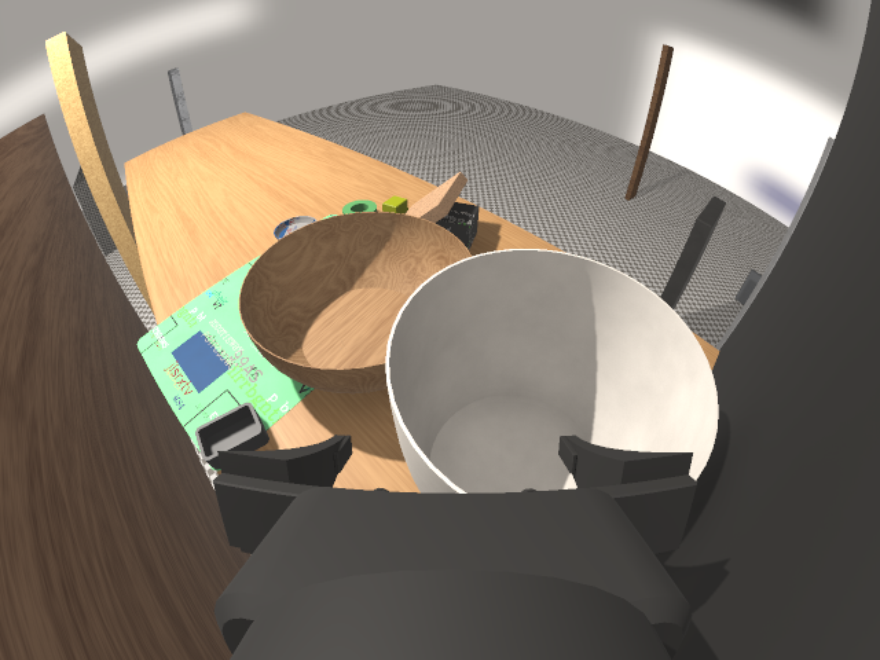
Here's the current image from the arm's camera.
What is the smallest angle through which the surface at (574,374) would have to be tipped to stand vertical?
roughly 11 degrees
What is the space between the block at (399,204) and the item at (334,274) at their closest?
roughly 5.7 inches
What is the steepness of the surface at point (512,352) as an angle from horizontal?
roughly 80 degrees
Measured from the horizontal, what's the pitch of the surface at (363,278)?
roughly 40 degrees
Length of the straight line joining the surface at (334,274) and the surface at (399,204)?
roughly 8.0 inches
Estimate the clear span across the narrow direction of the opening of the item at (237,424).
roughly 1.4 inches
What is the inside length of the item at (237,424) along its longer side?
roughly 2.5 inches
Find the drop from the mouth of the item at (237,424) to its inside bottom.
roughly 0.7 inches
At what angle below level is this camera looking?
roughly 47 degrees
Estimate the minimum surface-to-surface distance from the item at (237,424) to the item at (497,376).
roughly 6.1 inches
